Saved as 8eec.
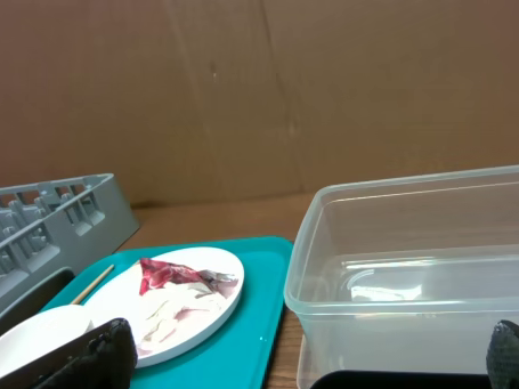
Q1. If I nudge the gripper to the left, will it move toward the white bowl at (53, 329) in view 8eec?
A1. Yep.

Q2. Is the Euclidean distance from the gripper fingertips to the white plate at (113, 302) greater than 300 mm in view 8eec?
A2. Yep.

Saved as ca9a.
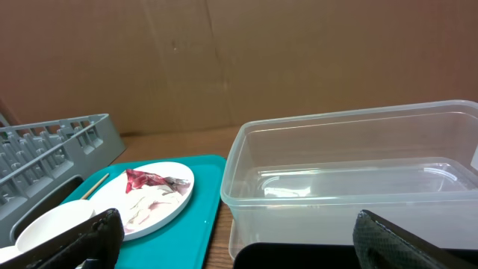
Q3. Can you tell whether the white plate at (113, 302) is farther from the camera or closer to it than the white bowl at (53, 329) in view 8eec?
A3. Farther.

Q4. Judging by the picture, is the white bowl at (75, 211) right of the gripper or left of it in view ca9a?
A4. Left.

